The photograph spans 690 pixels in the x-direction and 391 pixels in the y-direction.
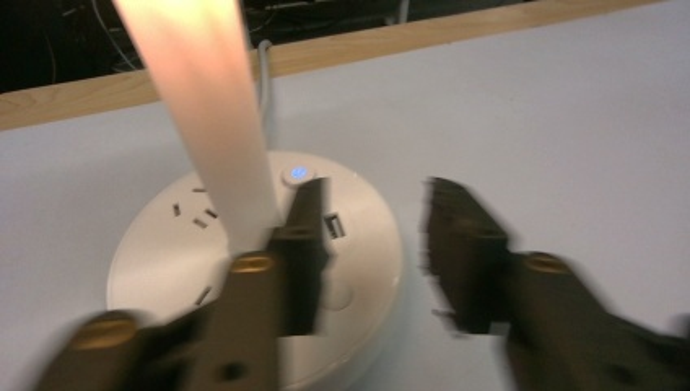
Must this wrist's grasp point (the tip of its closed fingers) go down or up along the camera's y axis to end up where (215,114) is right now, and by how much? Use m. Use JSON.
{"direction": "up", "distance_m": 0.028}

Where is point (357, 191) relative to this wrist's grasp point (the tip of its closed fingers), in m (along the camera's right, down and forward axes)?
(-0.004, -0.009, 0.047)

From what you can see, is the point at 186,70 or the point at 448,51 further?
the point at 448,51

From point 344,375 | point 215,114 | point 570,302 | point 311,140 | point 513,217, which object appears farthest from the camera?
point 311,140

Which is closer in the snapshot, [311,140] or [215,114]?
[215,114]

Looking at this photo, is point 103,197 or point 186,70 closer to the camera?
point 186,70

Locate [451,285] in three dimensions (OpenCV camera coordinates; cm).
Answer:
(2.6, 2.2, 8.5)

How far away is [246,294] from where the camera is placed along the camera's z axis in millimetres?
63

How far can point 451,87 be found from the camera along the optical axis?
27.2 centimetres

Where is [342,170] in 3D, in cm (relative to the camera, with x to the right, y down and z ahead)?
(-0.1, -1.2, 17.0)

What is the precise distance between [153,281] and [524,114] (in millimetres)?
248

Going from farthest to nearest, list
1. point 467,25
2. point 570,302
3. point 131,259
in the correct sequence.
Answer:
point 467,25
point 131,259
point 570,302

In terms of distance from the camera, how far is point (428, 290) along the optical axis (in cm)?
16.1

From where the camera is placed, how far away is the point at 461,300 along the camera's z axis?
80 mm

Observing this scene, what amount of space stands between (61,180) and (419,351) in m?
0.22

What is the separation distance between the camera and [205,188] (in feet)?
0.36

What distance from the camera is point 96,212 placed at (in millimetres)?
190

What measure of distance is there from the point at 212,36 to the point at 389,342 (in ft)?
0.41

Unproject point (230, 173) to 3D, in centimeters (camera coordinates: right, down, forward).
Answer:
(-3.3, -0.6, 10.3)

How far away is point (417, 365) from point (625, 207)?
151 millimetres

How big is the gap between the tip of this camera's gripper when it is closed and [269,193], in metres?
0.04

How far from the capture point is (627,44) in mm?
320

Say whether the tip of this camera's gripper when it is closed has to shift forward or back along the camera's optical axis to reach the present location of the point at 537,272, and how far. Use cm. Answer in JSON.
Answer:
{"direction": "back", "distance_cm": 4.4}

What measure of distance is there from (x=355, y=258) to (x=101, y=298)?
0.386 feet

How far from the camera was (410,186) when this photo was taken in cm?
20.4

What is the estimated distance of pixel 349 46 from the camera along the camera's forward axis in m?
0.34

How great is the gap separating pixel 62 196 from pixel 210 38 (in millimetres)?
181
